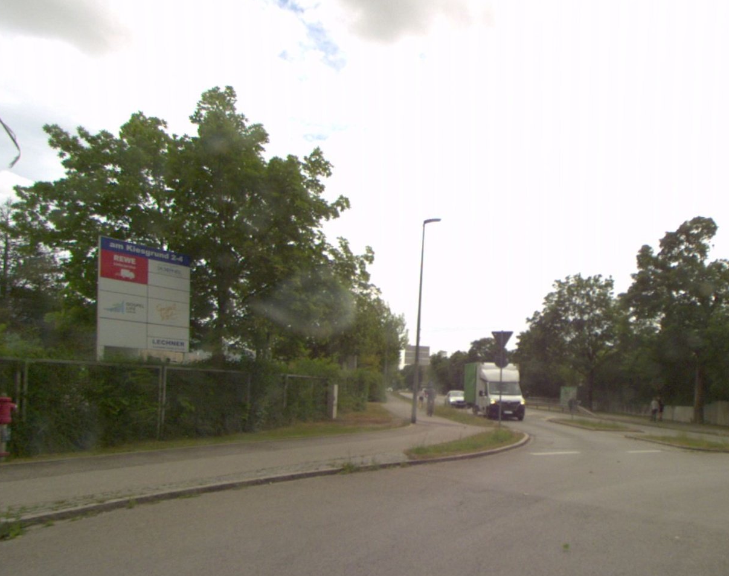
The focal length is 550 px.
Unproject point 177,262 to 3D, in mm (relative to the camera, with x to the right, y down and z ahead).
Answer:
(-4342, -461, 14599)

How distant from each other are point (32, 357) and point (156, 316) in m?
3.72

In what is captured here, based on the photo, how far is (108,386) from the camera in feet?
40.5

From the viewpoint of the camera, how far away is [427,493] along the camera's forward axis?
27.4ft

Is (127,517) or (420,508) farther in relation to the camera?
(420,508)

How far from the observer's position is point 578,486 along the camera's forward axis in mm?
8959

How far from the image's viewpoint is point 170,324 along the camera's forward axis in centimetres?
1422

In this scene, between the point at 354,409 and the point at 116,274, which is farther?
the point at 354,409

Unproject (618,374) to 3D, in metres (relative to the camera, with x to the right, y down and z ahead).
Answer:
(23.59, 7.78, 47.36)

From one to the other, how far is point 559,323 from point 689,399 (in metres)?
15.4

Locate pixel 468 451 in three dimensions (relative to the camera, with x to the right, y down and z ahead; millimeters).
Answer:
(2726, 4200, 13551)

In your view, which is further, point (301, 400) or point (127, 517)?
point (301, 400)

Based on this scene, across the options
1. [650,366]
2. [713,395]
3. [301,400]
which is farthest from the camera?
[650,366]

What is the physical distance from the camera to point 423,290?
886 inches

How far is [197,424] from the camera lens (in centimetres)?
1388

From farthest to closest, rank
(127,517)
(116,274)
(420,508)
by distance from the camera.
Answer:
(116,274) > (420,508) > (127,517)

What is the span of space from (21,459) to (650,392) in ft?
144

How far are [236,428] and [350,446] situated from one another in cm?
337

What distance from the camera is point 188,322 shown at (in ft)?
47.6

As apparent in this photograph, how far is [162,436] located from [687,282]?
1194 inches

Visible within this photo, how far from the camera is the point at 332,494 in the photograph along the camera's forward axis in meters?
8.27

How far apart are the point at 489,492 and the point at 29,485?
21.9 feet

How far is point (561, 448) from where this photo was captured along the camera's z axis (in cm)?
1594
